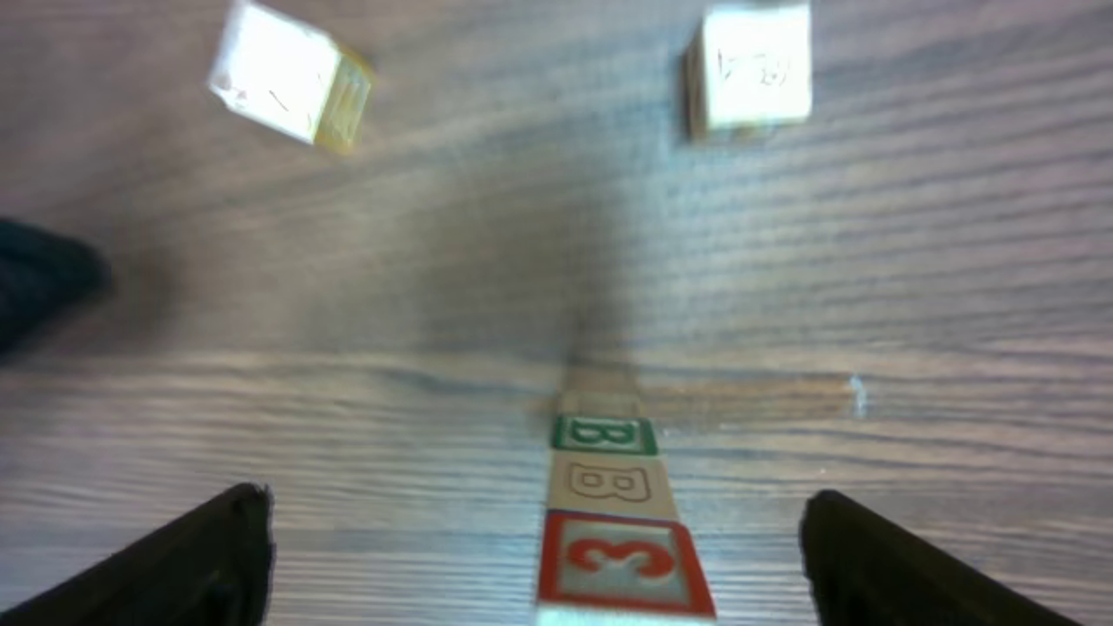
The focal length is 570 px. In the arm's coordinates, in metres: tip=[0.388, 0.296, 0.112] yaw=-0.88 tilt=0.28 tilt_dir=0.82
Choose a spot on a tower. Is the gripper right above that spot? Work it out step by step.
Tower: at (606, 522)
Going straight down, the gripper lands at: (564, 358)
Gap right in the picture ≈ 0.010 m
Gap up in the picture ≈ -0.010 m
Picture right, in the arm's axes = (cos(yaw), sin(yaw)) = (cos(-0.88), sin(-0.88)) = (0.637, -0.771)
Picture up, in the arm's axes = (-sin(yaw), cos(yaw)) = (0.771, 0.637)
Move = gap right * picture right + gap up * picture up = 0.010 * (0.637, -0.771) + (-0.010) * (0.771, 0.637) = (-0.001, -0.014) m
New position = tip + move = (0.388, 0.296) + (-0.001, -0.014) = (0.387, 0.282) m
Length of the move = sqrt((-0.001)^2 + (-0.014)^2) = 0.014 m
Lined up (within 0.02 m)? 0.014 < 0.02, so yes
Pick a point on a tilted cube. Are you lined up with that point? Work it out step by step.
Tilted cube: at (287, 73)
Going straight down, the gripper lands at: (564, 358)
Gap right in the picture ≈ -0.083 m
Gap up in the picture ≈ 0.093 m
Picture right, in the arm's axes = (cos(yaw), sin(yaw)) = (cos(-0.88), sin(-0.88)) = (0.637, -0.771)
Picture up, in the arm's axes = (-sin(yaw), cos(yaw)) = (0.771, 0.637)
Move = gap right * picture right + gap up * picture up = -0.083 * (0.637, -0.771) + 0.093 * (0.771, 0.637) = (0.019, 0.123) m
New position = tip + move = (0.388, 0.296) + (0.019, 0.123) = (0.407, 0.419) m
Length of the move = sqrt(0.019^2 + 0.123^2) = 0.124 m
Lined up (within 0.02 m)? 0.124 >= 0.02, so no
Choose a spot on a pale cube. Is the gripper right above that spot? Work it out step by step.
Pale cube: at (752, 66)
Going straight down, the gripper lands at: (564, 358)
Gap right in the picture ≈ 0.054 m
Gap up in the picture ≈ 0.093 m
Picture right, in the arm's axes = (cos(yaw), sin(yaw)) = (cos(-0.88), sin(-0.88)) = (0.637, -0.771)
Picture up, in the arm's axes = (-sin(yaw), cos(yaw)) = (0.771, 0.637)
Move = gap right * picture right + gap up * picture up = 0.054 * (0.637, -0.771) + 0.093 * (0.771, 0.637) = (0.106, 0.018) m
New position = tip + move = (0.388, 0.296) + (0.106, 0.018) = (0.494, 0.314) m
Length of the move = sqrt(0.106^2 + 0.018^2) = 0.108 m
Lined up (within 0.02 m)? 0.108 >= 0.02, so no
